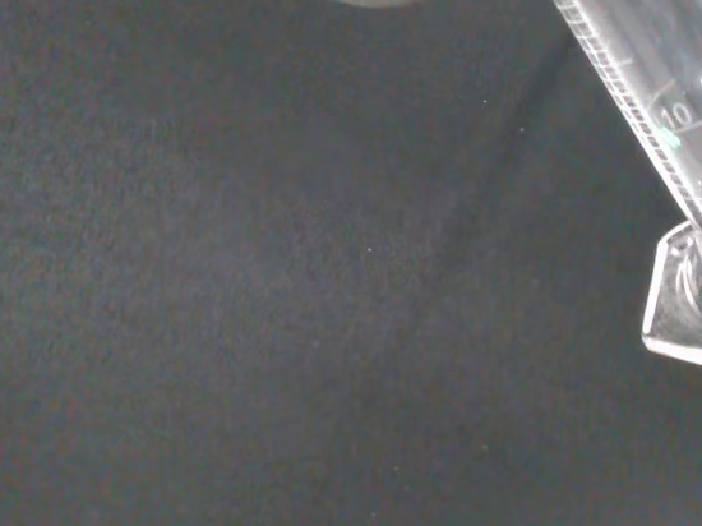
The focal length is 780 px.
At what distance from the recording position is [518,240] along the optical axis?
0.306 m

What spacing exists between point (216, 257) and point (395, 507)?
137 mm

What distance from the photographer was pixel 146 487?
31.2 cm

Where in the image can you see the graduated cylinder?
(670, 95)

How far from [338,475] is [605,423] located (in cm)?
11.9

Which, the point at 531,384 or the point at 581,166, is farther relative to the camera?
the point at 531,384

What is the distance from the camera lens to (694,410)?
1.142 ft

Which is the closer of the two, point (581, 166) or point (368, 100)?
point (368, 100)

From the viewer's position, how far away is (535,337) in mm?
322

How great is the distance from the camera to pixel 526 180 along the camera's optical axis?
0.980ft

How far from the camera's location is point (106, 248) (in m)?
0.279

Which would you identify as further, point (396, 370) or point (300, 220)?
point (396, 370)

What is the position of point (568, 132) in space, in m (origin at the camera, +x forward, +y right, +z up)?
(0.295, 0.083, 0.050)

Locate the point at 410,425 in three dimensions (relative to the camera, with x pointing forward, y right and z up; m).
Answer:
(0.325, 0.025, -0.068)

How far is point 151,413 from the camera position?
11.89 inches

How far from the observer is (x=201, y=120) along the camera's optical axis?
270 mm

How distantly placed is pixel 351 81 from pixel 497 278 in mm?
98

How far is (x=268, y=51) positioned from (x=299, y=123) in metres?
0.026
